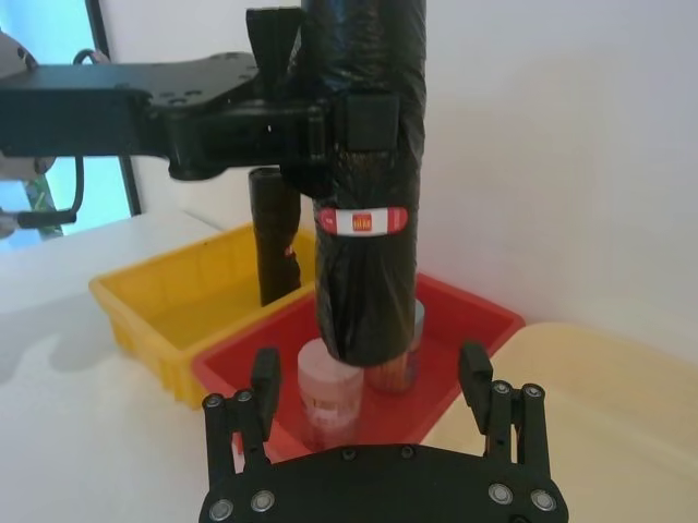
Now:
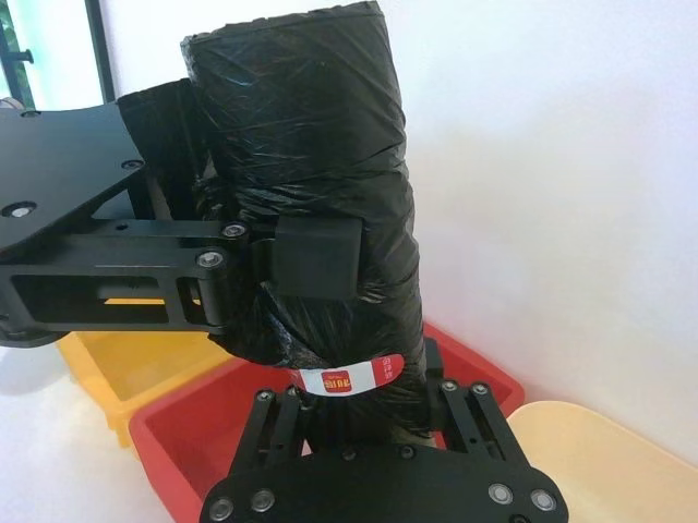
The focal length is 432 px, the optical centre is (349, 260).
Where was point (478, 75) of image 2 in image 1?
[454, 56]
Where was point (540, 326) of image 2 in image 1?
[529, 262]
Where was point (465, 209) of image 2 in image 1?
[455, 171]
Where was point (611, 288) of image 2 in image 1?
[582, 216]
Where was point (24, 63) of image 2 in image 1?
hidden
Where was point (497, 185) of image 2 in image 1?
[480, 146]
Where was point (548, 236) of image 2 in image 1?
[526, 182]
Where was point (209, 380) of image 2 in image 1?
[252, 331]
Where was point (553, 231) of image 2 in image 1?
[530, 177]
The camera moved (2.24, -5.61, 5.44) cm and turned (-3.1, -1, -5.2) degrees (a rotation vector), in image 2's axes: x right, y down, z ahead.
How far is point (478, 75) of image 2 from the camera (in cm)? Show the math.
Match in image 1: (454, 56)
Lens distortion: small
With the camera's turn undone = (454, 56) rotated by (3.1, 1, 5.2) degrees = (485, 37)
Parallax in y = 37 − 75 = -38 px
Pixels from centre = 37 − 260 = -223 px
Depth = (focal length × move down − pixels from centre × move ahead) / parallax = (432 × (-5.61) − (-223) × 5.44) / (-38) = (-2423.52 − (-1213.12)) / (-38) = -1210.4 / (-38) = 31.9 cm
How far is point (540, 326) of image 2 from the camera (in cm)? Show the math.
Match in image 1: (529, 262)
Lens distortion: small
With the camera's turn undone = (529, 262) rotated by (3.1, 1, 5.2) degrees = (538, 255)
Parallax in y = 255 − 326 = -71 px
Pixels from centre = 255 − 260 = -5 px
Depth = (focal length × move down − pixels from centre × move ahead) / parallax = (432 × (-5.61) − (-5) × 5.44) / (-71) = (-2423.52 − (-27.2)) / (-71) = -2396.32 / (-71) = 33.8 cm
